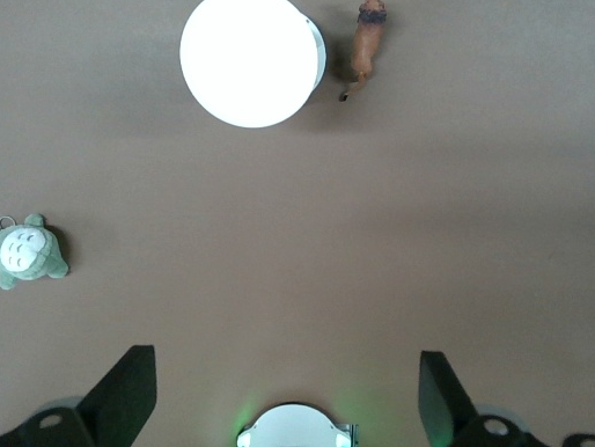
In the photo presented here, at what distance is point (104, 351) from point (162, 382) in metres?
0.10

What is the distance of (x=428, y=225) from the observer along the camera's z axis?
25.39 inches

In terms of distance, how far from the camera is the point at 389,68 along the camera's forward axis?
581 millimetres

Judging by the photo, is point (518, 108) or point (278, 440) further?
point (278, 440)

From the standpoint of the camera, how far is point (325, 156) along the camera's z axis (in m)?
0.62

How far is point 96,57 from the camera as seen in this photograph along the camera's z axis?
0.59 meters

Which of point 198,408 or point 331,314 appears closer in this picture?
point 331,314

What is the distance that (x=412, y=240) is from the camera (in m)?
0.65

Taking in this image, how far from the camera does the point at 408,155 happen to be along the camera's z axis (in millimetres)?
616

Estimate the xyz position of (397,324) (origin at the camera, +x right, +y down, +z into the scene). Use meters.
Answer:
(0.156, 0.157, 0.697)

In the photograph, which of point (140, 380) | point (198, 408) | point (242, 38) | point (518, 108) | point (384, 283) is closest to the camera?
point (140, 380)

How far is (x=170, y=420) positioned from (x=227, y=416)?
9.6 centimetres

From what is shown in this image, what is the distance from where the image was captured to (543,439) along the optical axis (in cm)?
75.0

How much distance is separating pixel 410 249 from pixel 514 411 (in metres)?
0.34

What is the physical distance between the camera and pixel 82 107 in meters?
0.61

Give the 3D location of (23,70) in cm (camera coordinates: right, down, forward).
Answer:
(-36.5, -20.5, 60.2)

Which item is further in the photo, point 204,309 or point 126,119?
point 204,309

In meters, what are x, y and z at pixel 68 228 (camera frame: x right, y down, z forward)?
(-0.335, 0.007, 0.670)

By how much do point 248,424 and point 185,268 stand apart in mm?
294

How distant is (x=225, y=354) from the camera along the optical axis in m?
0.72

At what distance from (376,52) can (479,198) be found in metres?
0.25

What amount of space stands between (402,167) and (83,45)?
0.46 metres

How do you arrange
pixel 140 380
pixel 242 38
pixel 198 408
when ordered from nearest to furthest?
pixel 140 380, pixel 242 38, pixel 198 408
